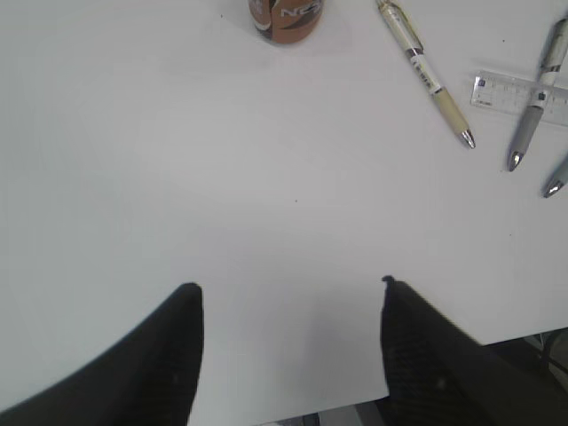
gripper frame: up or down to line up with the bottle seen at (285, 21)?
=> up
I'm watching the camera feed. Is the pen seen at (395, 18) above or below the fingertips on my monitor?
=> Above
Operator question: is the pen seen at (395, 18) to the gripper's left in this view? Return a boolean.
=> False
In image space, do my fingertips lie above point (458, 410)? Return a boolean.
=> True
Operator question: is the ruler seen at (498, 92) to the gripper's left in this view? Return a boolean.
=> False
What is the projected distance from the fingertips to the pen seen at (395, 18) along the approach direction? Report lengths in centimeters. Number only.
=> 28.2
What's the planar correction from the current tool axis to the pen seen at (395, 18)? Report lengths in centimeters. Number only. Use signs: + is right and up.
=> (8.4, 8.1)
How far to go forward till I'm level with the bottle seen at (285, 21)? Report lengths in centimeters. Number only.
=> 23.5
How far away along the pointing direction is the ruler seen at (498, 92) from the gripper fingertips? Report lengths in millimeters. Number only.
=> 269
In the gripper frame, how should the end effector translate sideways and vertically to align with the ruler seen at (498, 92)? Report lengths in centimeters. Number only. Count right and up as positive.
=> (17.1, 2.4)
